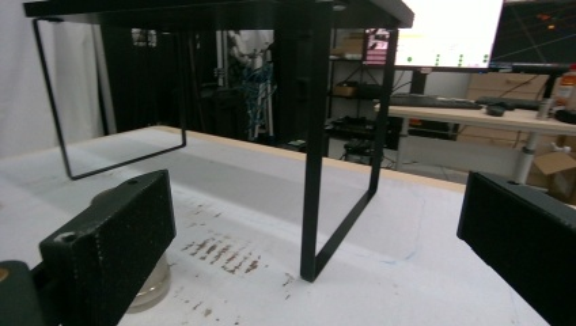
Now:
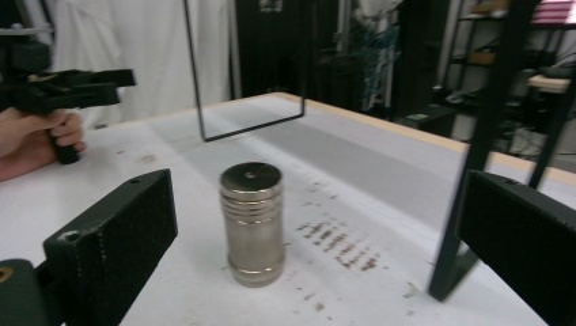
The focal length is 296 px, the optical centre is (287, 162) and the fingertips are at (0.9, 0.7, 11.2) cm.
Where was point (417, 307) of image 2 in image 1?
[293, 291]
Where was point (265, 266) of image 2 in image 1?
[150, 286]
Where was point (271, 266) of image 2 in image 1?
[155, 285]
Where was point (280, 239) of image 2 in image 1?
[166, 260]
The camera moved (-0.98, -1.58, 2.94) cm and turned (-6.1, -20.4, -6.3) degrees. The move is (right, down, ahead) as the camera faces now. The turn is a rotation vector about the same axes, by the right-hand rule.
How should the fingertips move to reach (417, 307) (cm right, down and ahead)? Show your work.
In image 1: (293, 291)
Lens distortion: small
With the camera's turn undone = (293, 291) rotated by (6.1, 20.4, 6.3) degrees = (388, 268)
Parallax in y = 268 − 307 = -39 px
Pixels from centre = 268 − 162 = 106 px
Depth = (focal length × move down − pixels from centre × move ahead) ÷ parallax = (296 × (-1.58) − 106 × 2.94) ÷ (-39) = (-467.68 − 311.64) ÷ (-39) = -779.32 ÷ (-39) = 20.0 cm
Right of the camera ≈ 8.9 cm
Down from the camera ≈ 9.9 cm
Offset = (right, down, depth) − fingertips = (8.9, 9.9, 20.0) − (0.9, 0.7, 11.2) = (8.0, 9.2, 8.8) cm
Between the fingers? no
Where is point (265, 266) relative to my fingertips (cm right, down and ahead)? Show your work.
In image 1: (150, 286)
Lens distortion: small
With the camera's turn undone = (150, 286) rotated by (6.1, 20.4, 6.3) degrees = (257, 232)
Parallax in y = 232 − 266 = -34 px
Pixels from centre = 232 − 162 = 70 px
Depth = (focal length × move down − pixels from centre × move ahead) ÷ parallax = (296 × (-1.58) − 70 × 2.94) ÷ (-34) = (-467.68 − 205.8) ÷ (-34) = -673.48 ÷ (-34) = 19.8 cm
Right of the camera = (x − centre x) × depth ÷ focal length = (265 − 287) × 19.8 ÷ 296 = -1.5 cm
Down from the camera = (y − centre y) × depth ÷ focal length = (266 − 162) × 19.8 ÷ 296 = 7.0 cm
Offset = (right, down, depth) − fingertips = (-1.5, 7.0, 19.8) − (0.9, 0.7, 11.2) = (-2.4, 6.3, 8.6) cm
Between the fingers? no
